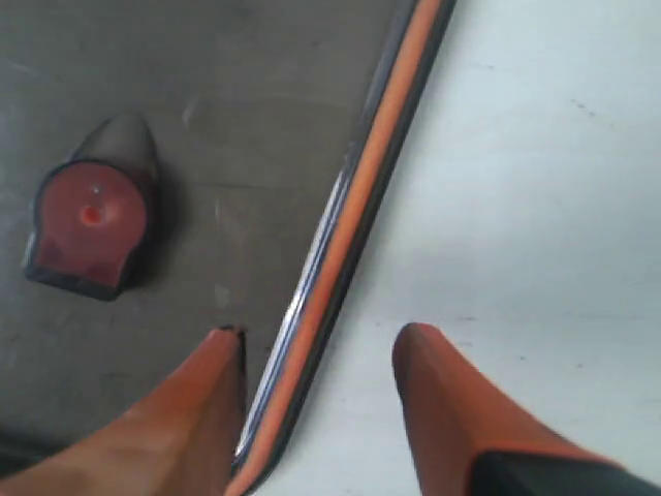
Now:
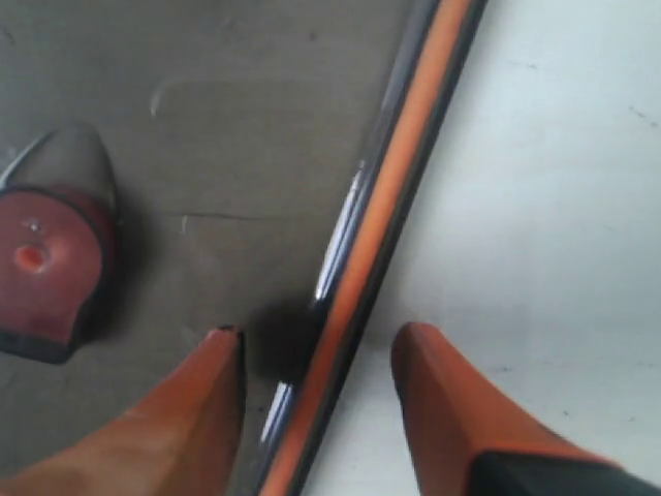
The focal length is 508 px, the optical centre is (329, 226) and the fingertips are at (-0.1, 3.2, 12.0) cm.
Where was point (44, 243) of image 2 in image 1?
[103, 204]
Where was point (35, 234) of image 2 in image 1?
[96, 196]
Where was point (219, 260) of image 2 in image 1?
[239, 222]
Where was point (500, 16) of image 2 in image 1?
[463, 25]
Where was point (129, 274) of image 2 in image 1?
[167, 231]
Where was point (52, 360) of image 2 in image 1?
[104, 298]
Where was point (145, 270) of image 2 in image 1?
[180, 228]
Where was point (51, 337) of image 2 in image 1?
[103, 282]
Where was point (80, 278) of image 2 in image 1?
[128, 232]
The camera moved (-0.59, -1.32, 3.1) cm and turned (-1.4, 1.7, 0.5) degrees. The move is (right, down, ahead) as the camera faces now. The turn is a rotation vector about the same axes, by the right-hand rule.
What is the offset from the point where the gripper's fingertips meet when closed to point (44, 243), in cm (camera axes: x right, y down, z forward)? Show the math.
Match in image 1: (103, 204)
Lens distortion: small
With the camera's turn undone = (103, 204) rotated by (1.4, -1.7, -0.5) degrees = (84, 193)
Parallax in y = 193 - 243 = -50 px
Pixels from centre = 193 - 226 = -33 px
Depth = (focal length * move down - pixels from centre * move ahead) / parallax = (508 * (-1.32) - (-33) * 3.1) / (-50) = (-670.56 - (-102.3)) / (-50) = -568.26 / (-50) = 11.4 cm
Right of the camera = (x - centre x) * depth / focal length = (44 - 329) * 11.4 / 508 = -6.4 cm
Down from the camera = (y - centre y) * depth / focal length = (243 - 226) * 11.4 / 508 = 0.4 cm
Offset = (right, down, depth) - fingertips = (-6.4, 0.4, 11.4) - (-0.1, 3.2, 12.0) = (-6.3, -2.8, -0.6) cm
Between the fingers? no
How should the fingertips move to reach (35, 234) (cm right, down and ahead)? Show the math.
Match in image 1: (96, 196)
Lens distortion: small
With the camera's turn undone = (96, 196) rotated by (1.4, -1.7, -0.5) degrees = (77, 185)
Parallax in y = 185 - 234 = -49 px
Pixels from centre = 185 - 226 = -41 px
Depth = (focal length * move down - pixels from centre * move ahead) / parallax = (508 * (-1.32) - (-41) * 3.1) / (-49) = (-670.56 - (-127.1)) / (-49) = -543.46 / (-49) = 11.1 cm
Right of the camera = (x - centre x) * depth / focal length = (35 - 329) * 11.1 / 508 = -6.4 cm
Down from the camera = (y - centre y) * depth / focal length = (234 - 226) * 11.1 / 508 = 0.2 cm
Offset = (right, down, depth) - fingertips = (-6.4, 0.2, 11.1) - (-0.1, 3.2, 12.0) = (-6.3, -3.0, -0.9) cm
Between the fingers? no
